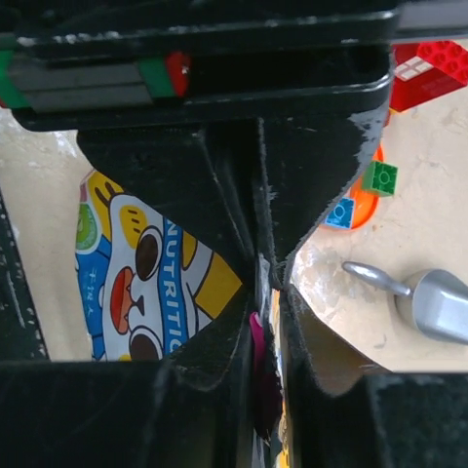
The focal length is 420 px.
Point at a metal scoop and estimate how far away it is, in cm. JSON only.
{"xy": [438, 302], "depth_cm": 51.3}
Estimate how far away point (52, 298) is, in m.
0.361
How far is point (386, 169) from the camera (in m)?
0.461
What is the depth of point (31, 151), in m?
0.354
